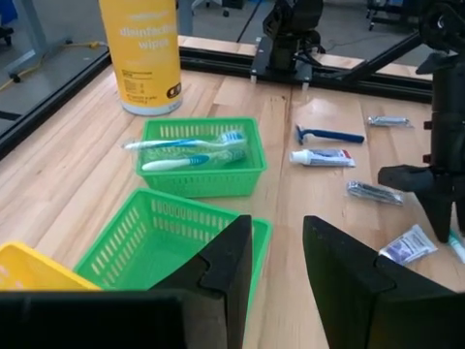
The side-to-side move that centers the gripper on the small green plastic basket seen at column 230, row 180 is 36 mm left.
The forward offset of the handle seen at column 355, row 139 from the gripper's fingertips along the approach axis is 408 mm.
Lining my fingers up with the toothpaste tube seen at column 332, row 158 takes a sideways move of 111 mm right.
The handle seen at column 355, row 139 lies to the gripper's right.
